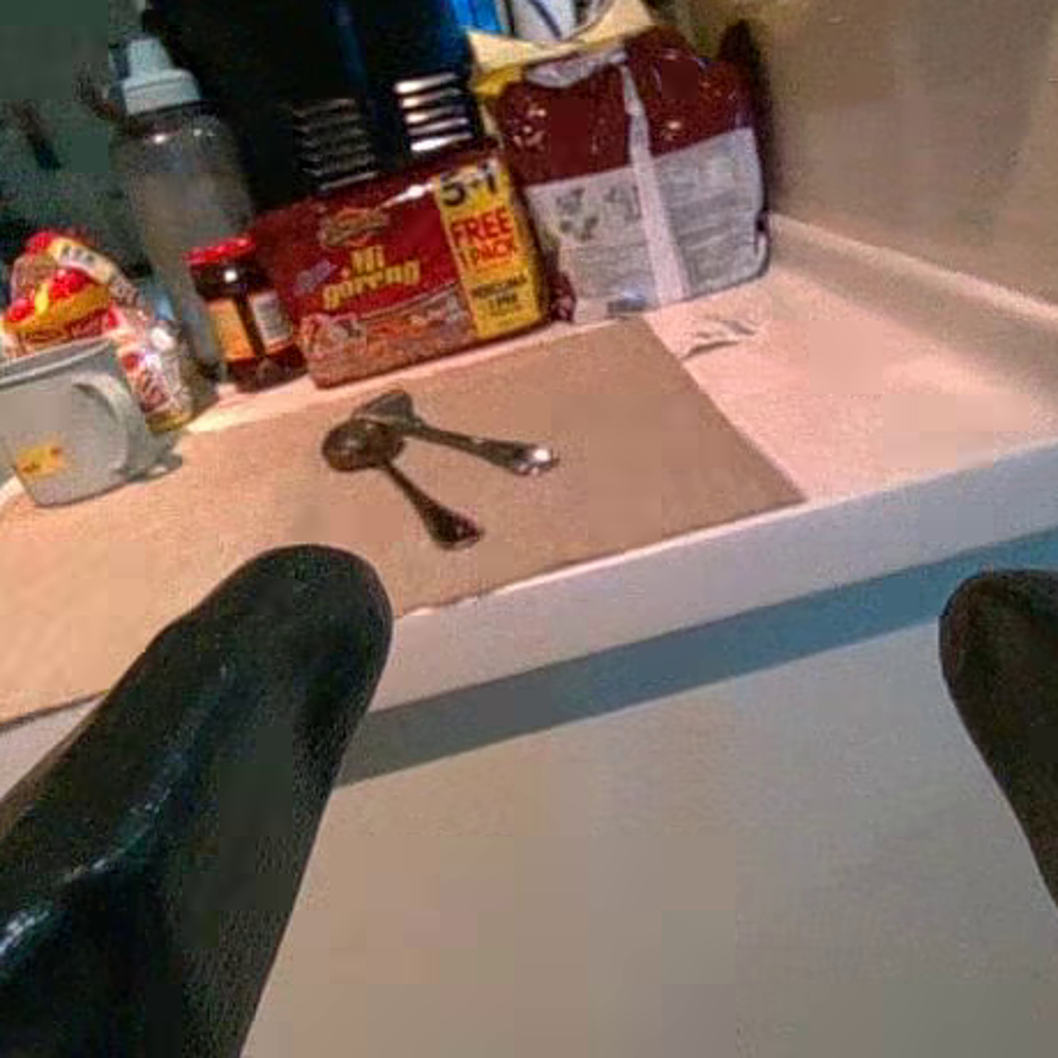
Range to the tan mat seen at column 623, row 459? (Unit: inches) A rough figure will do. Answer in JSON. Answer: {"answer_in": 16}
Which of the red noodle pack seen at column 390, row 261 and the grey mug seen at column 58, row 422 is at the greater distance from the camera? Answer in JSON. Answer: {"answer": "red noodle pack"}
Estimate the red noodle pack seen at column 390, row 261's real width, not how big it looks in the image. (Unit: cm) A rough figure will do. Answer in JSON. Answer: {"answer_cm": 12}
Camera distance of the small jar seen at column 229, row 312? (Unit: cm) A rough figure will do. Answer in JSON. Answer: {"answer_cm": 69}
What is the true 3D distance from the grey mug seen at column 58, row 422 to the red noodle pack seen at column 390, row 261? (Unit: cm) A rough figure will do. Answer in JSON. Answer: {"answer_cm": 23}
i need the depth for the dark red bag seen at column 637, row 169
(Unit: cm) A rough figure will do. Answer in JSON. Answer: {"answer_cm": 61}
